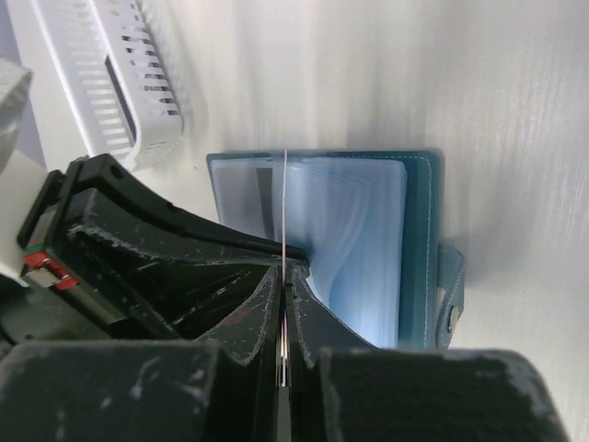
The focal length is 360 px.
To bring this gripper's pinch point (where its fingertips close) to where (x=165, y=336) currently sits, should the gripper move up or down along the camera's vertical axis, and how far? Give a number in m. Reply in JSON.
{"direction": "down", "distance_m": 0.037}

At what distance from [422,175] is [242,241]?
0.315ft

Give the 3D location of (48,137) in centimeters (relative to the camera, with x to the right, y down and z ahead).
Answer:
(-36.5, -12.8, 52.9)

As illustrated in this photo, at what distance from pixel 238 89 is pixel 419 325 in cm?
17.1

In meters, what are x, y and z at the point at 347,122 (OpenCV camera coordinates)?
(0.026, -0.050, 0.178)

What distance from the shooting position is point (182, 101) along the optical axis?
270mm

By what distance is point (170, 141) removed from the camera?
27.7cm

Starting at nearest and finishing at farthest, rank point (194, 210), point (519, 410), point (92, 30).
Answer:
point (519, 410)
point (194, 210)
point (92, 30)

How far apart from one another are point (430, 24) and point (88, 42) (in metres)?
0.32

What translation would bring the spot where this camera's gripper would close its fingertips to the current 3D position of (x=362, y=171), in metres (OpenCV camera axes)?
(0.036, -0.045, 0.022)

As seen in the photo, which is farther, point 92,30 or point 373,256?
point 92,30

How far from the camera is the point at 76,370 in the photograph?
0.03 m

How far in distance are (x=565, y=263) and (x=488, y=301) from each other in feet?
0.11

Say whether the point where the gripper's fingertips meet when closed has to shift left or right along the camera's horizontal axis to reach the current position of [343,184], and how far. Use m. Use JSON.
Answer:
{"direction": "right", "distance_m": 0.028}

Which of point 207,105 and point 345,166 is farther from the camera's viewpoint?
point 207,105

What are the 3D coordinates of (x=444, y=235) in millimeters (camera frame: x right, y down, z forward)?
(66, 5, 158)

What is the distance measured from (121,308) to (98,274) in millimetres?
19

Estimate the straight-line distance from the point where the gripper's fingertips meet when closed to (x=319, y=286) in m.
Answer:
0.06

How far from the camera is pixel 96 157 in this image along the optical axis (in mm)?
165

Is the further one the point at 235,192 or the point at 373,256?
the point at 235,192

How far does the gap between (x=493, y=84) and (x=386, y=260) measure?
0.09m

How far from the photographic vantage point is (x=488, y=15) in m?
0.13

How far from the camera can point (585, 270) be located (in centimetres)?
12.6

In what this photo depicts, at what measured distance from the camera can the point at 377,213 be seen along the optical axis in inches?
6.67

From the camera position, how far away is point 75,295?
0.14 metres

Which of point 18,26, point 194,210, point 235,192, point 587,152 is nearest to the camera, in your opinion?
point 587,152

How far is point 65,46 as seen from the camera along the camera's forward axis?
316mm
